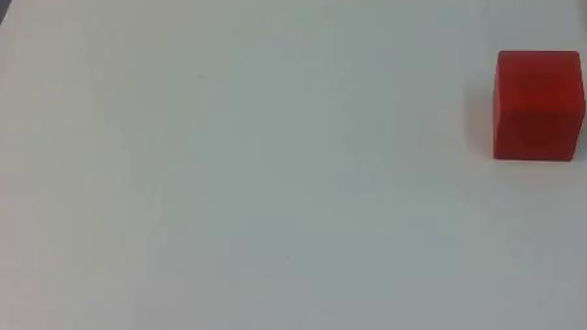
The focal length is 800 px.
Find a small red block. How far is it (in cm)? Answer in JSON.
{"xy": [538, 94], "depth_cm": 47.4}
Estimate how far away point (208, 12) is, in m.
0.627
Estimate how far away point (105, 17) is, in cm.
63.3
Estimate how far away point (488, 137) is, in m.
0.521
